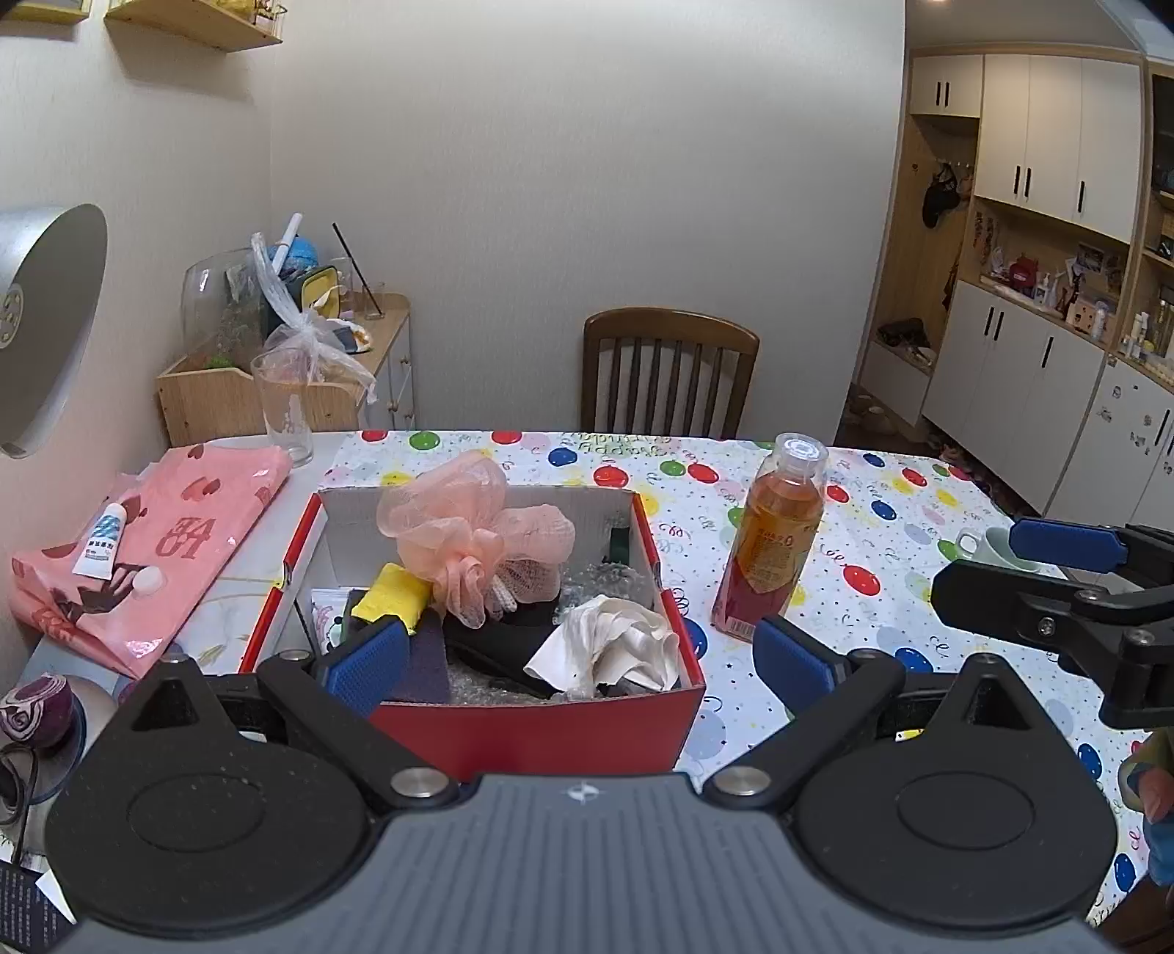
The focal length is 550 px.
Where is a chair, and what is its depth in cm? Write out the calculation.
Position in the image: (668, 370)
Endpoints: (582, 367), (751, 377)
Span in the image = sqrt((751 - 582)^2 + (377 - 367)^2) = 169 px
Physical span ≈ 43.2 cm
Depth = focal length * physical span / span in the image = 550 * 43.2 / 169 = 140.6 cm
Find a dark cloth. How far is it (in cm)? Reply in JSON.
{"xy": [425, 660], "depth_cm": 33.3}
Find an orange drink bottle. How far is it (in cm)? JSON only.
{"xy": [773, 543], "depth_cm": 40.5}
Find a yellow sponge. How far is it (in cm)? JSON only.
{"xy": [392, 595], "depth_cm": 34.2}
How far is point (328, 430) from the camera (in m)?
0.728
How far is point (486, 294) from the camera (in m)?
1.244
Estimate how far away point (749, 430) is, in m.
1.550
